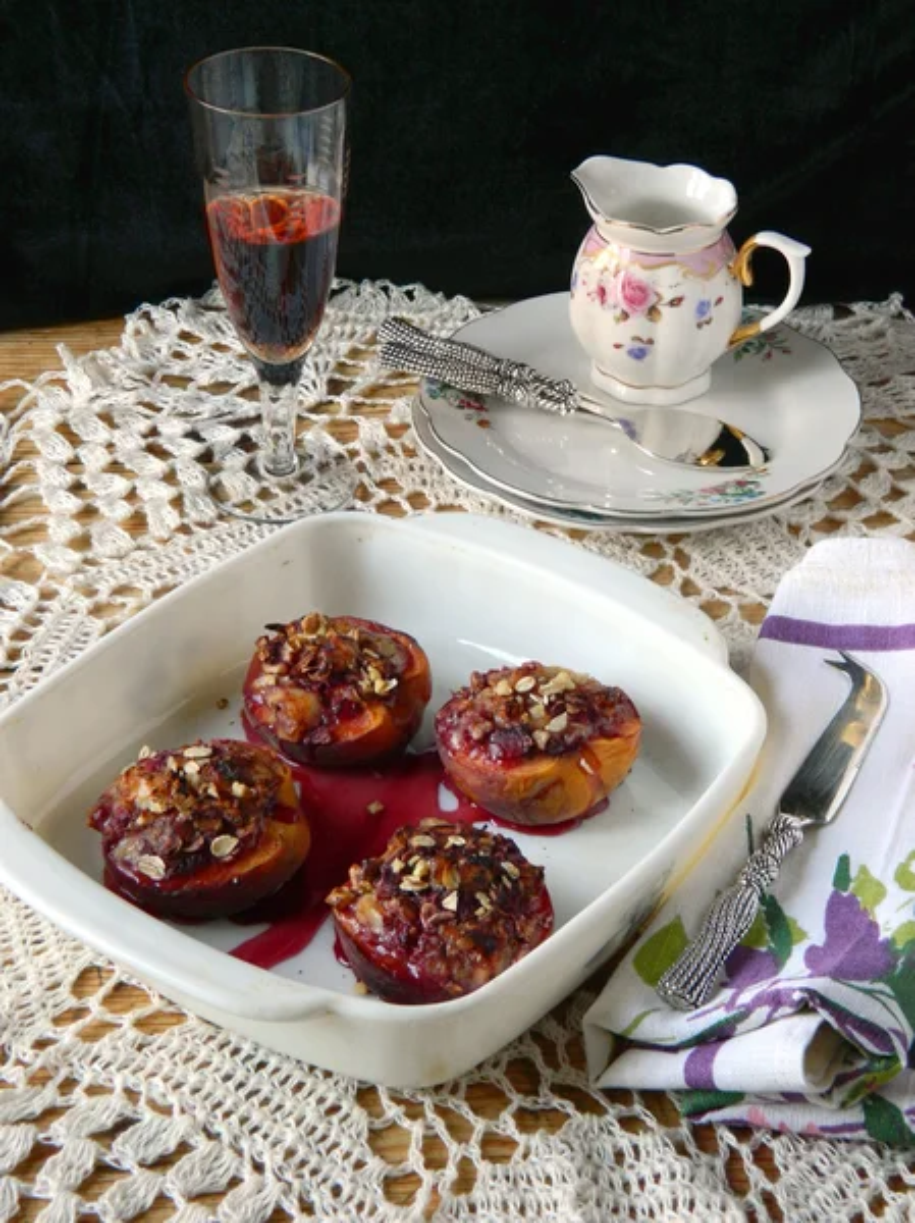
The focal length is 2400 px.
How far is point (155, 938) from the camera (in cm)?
75.3
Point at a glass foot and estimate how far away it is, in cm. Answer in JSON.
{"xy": [284, 492], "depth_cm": 102.8}
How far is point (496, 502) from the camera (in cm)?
101.8
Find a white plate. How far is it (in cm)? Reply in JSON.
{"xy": [604, 457], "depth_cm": 102.8}
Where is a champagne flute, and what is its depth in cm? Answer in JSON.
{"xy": [276, 247], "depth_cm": 96.0}
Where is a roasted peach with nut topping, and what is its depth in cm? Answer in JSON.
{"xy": [441, 912], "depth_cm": 78.0}
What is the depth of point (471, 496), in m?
1.028
